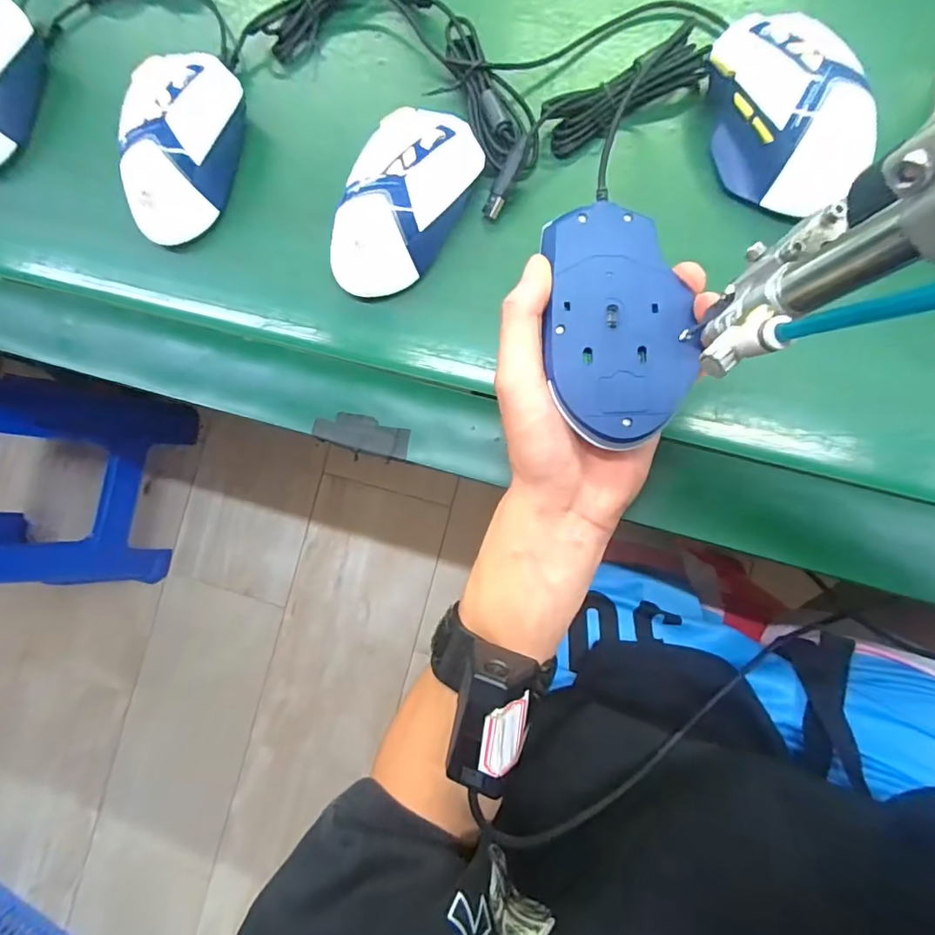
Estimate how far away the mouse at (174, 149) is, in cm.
33.2
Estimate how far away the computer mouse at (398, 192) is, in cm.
31.6
